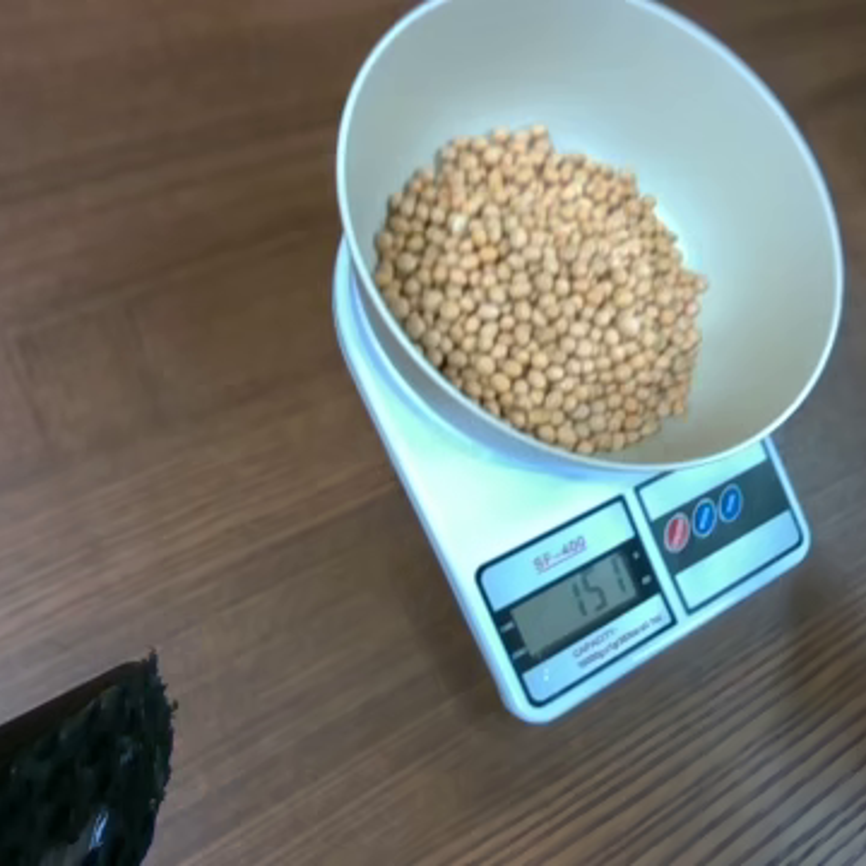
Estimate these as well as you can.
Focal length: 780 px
To be in line with the bowl at (604, 70), the fingertips should slide 2.0 cm to the right.
To be in line with the display at (592, 590), the fingertips should slide 1.7 cm to the right.
Projected onto the approach axis, the distance from the fingertips to the bowl at (604, 70) comes to 24.2 cm.
